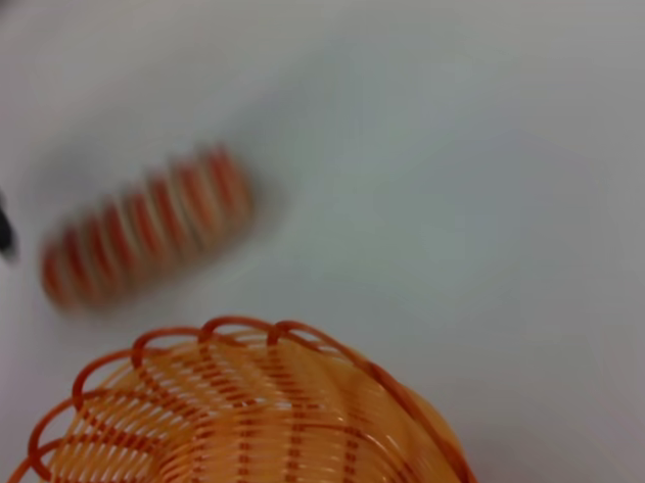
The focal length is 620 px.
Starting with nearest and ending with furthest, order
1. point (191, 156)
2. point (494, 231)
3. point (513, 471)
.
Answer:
point (513, 471)
point (494, 231)
point (191, 156)

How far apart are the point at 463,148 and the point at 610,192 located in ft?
0.281

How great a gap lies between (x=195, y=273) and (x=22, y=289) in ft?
0.502

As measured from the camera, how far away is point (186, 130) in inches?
18.87

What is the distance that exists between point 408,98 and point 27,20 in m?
0.521

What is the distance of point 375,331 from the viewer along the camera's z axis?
31.7 cm

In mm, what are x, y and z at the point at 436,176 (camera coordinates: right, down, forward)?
(66, -38, 355)

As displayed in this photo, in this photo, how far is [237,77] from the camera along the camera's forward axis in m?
0.489

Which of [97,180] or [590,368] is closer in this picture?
[590,368]

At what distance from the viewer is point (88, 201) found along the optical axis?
48.3cm

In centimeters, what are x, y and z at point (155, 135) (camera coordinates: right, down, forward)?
(-13.1, -8.4, 49.3)

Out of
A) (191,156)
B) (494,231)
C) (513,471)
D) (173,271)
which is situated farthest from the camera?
(191,156)

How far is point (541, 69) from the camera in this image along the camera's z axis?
1.199 feet

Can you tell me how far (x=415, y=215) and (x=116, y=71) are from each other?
35.6cm

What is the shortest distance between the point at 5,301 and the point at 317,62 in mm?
287

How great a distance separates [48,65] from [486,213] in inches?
19.60

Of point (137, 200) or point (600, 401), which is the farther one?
point (137, 200)

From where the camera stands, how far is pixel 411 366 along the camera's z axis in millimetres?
298

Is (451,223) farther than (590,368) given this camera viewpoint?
Yes

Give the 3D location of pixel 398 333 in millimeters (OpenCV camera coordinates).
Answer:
(38, 46, 311)

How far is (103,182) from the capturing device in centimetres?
48.7

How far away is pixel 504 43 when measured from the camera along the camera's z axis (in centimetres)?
39.0

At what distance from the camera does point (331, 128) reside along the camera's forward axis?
414 mm
